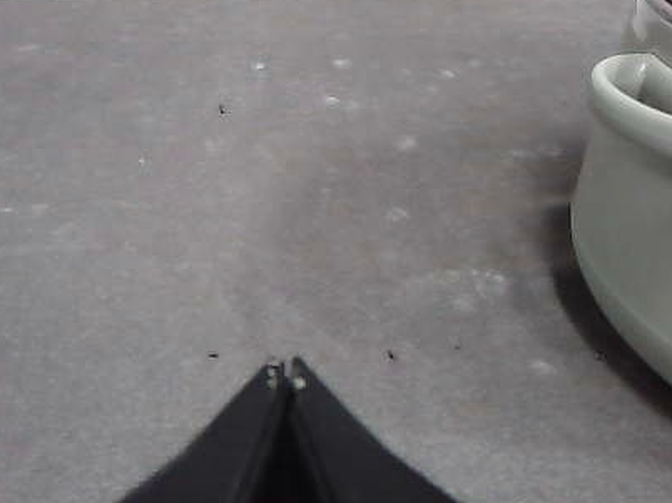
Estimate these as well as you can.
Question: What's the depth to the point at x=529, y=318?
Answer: 33.5 centimeters.

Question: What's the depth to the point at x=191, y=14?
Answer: 68.8 centimeters.

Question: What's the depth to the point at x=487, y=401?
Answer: 29.4 centimeters.

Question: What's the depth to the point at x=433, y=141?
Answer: 47.5 centimeters.

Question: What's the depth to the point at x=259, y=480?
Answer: 9.7 centimeters.

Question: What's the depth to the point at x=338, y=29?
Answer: 65.3 centimeters.

